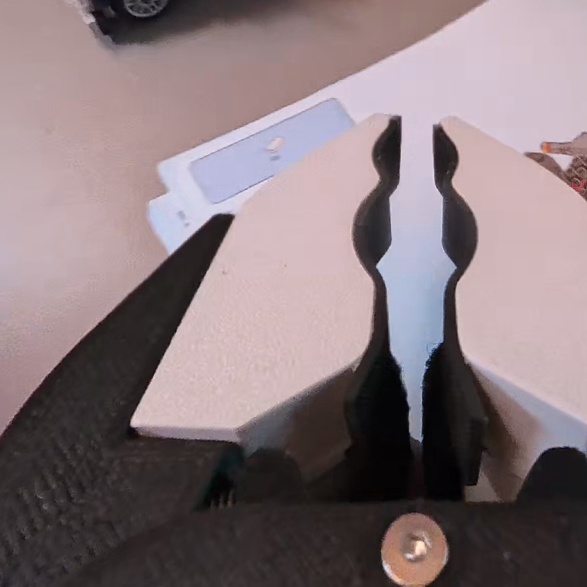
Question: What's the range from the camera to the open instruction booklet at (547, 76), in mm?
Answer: about 190mm

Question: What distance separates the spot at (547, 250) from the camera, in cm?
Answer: about 8.2cm

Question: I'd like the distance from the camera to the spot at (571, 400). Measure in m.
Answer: about 0.065m

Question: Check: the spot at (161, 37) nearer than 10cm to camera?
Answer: no

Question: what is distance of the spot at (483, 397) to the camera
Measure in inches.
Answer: about 2.8in

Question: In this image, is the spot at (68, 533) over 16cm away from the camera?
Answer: no

